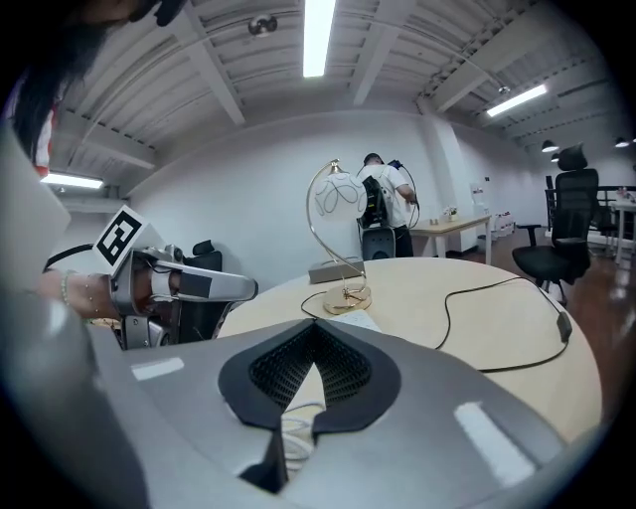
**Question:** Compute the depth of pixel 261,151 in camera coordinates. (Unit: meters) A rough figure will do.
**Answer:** 1.7

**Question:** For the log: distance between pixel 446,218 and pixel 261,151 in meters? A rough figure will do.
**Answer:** 2.4

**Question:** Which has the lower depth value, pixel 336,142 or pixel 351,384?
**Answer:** pixel 351,384

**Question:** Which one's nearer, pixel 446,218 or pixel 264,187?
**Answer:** pixel 446,218

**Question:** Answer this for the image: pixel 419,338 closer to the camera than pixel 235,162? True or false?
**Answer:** true

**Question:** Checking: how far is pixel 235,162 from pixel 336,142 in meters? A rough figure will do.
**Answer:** 1.4

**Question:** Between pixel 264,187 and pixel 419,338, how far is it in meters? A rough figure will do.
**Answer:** 2.0

